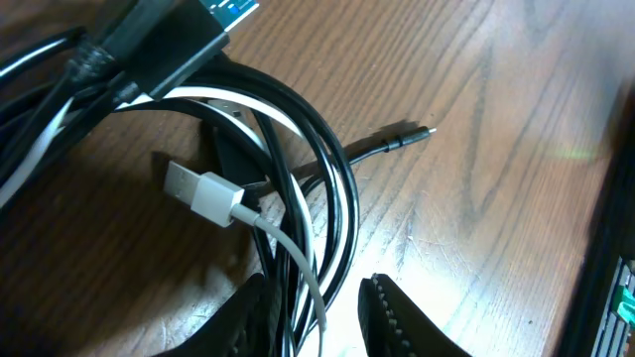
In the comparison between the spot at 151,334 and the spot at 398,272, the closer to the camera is the spot at 151,334.
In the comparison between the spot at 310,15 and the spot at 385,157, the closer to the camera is the spot at 310,15.
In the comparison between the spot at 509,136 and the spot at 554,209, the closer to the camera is the spot at 509,136.
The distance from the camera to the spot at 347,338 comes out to 15 centimeters.
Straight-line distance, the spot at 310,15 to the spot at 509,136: 16 centimeters.
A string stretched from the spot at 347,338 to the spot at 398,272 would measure 4 centimeters.
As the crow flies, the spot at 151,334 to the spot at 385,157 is 12 centimeters.
